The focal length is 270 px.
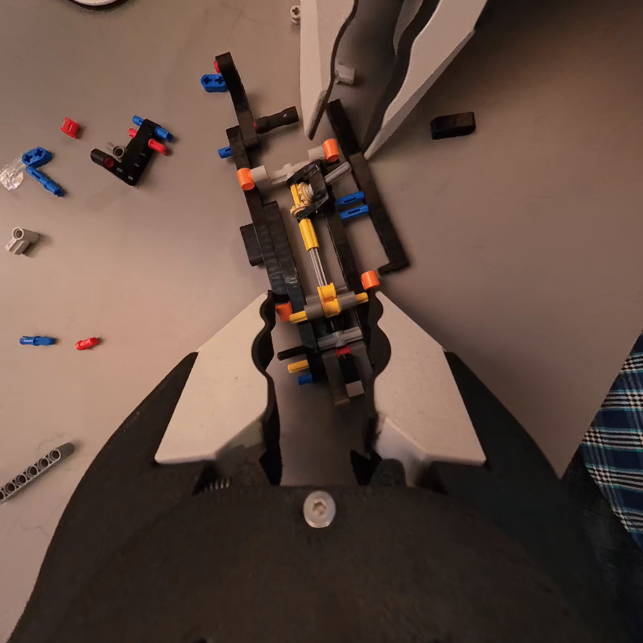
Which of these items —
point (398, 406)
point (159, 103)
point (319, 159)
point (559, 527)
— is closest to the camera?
point (559, 527)

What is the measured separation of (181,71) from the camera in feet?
0.539

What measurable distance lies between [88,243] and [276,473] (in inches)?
6.99

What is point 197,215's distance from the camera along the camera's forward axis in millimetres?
162

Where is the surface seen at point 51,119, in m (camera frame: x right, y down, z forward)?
(-0.168, -0.125, 0.167)

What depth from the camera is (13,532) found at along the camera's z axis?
161mm

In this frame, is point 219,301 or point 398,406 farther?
point 219,301

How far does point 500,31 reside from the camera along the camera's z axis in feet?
0.508

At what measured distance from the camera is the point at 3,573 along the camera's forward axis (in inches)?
6.30

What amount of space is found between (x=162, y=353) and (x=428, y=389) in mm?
150

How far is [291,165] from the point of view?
14.9cm

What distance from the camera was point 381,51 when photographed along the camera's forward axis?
0.158 metres

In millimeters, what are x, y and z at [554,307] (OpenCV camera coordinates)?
(129, -8, 149)

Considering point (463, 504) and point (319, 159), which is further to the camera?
point (319, 159)

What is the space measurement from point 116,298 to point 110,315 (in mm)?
11

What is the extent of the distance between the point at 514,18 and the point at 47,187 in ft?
0.951

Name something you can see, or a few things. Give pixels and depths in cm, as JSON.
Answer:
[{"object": "grey worktop", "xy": [487, 243], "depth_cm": 15.2}, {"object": "grey connector", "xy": [20, 240], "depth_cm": 15.8}, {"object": "grey holed beam", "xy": [34, 470], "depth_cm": 15.6}]

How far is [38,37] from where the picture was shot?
16.9 centimetres
